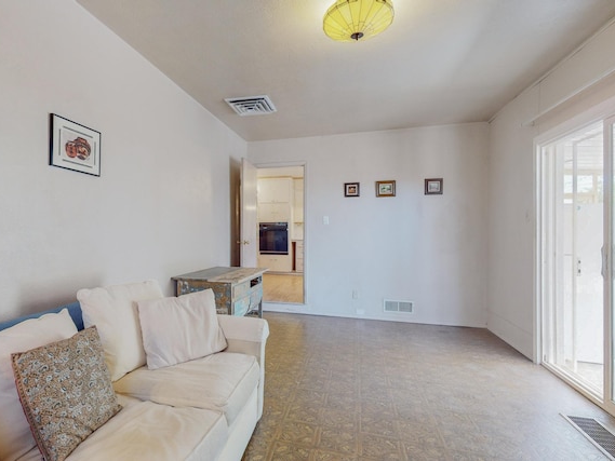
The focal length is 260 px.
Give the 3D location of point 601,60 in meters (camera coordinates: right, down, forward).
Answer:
(1.96, -1.13, 1.71)

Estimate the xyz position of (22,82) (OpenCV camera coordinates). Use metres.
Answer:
(-1.40, -0.73, 1.34)

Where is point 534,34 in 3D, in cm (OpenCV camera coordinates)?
(155, -134, 177)

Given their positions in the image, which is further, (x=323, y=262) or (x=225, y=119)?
(x=323, y=262)

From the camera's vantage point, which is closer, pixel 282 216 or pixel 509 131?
pixel 509 131

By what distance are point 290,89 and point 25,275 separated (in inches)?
91.7

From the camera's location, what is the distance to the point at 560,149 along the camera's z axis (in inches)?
91.2

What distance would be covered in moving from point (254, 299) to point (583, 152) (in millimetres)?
3310

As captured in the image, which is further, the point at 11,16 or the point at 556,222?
the point at 556,222

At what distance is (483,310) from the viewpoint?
10.8 ft

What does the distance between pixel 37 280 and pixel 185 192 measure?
139 cm

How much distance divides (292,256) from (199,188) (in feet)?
13.8

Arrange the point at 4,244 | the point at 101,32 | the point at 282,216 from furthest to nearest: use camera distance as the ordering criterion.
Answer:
the point at 282,216
the point at 101,32
the point at 4,244

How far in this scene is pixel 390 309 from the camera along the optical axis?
11.7ft

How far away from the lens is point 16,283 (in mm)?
1331

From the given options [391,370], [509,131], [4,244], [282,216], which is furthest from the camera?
[282,216]

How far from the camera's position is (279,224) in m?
6.84

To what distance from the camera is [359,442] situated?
58.9 inches

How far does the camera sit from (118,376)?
1.32 m

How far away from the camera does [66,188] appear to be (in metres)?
1.56

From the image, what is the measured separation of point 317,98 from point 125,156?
5.93ft

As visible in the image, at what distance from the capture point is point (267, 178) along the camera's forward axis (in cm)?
694

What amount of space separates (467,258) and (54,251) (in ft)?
12.9
